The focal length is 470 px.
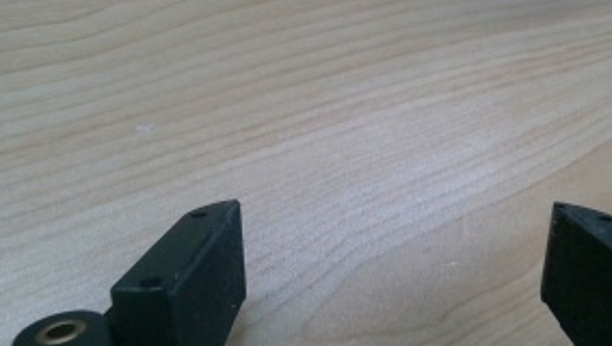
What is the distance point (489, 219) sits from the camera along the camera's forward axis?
133mm

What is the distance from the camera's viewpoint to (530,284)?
4.78 inches

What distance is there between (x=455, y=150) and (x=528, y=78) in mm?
52

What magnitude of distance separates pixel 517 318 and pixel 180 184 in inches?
3.80

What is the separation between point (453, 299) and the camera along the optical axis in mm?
117

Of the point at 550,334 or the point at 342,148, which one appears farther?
the point at 342,148

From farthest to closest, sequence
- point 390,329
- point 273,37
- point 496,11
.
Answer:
point 496,11 > point 273,37 > point 390,329

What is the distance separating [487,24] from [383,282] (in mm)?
125

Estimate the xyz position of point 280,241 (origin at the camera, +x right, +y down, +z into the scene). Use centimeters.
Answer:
(-0.7, 1.8, 12.3)

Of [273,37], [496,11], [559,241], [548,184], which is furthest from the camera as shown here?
[496,11]

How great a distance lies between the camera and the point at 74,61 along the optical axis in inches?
6.06

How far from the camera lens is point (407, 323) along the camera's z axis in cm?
11.3

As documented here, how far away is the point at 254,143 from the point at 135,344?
82 mm

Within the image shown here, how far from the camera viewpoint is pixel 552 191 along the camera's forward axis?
0.463 ft

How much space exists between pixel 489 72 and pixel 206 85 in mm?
102

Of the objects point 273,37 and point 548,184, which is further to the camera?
point 273,37

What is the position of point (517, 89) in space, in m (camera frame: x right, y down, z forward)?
(0.078, -0.031, 0.167)

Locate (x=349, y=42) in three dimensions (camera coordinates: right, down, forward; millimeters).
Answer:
(16, -47, 173)

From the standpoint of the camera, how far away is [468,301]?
0.384 ft

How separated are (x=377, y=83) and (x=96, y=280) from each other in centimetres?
10.4

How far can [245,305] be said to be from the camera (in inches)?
4.43

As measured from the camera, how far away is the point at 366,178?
0.452 ft
